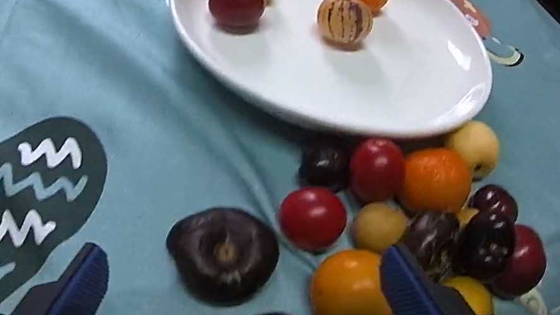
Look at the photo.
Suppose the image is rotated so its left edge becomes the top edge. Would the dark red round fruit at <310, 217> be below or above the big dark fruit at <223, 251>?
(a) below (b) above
a
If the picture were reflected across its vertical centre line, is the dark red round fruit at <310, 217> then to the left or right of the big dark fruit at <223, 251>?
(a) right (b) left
b
